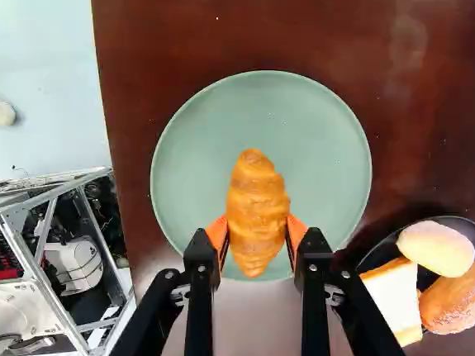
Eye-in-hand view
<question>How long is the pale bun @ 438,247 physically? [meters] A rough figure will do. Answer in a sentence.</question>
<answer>The actual length of the pale bun @ 438,247 is close to 0.10m.</answer>
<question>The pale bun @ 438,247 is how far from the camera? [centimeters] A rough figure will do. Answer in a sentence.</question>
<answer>Relative to the camera, the pale bun @ 438,247 sits at a depth of 24cm.</answer>
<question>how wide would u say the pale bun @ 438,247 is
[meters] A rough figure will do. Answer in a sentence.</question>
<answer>In reality, the pale bun @ 438,247 is 0.06m wide.</answer>
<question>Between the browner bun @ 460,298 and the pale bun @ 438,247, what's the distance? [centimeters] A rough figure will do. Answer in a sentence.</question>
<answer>Measured in 3D, the distance from the browner bun @ 460,298 to the pale bun @ 438,247 is 11cm.</answer>
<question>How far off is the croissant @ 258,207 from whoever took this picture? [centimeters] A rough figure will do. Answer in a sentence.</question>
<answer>The distance from the camera to the croissant @ 258,207 is 16cm.</answer>
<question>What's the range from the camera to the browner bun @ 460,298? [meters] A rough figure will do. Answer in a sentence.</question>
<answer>The estimated depth of the browner bun @ 460,298 from the camera is 0.27m.</answer>
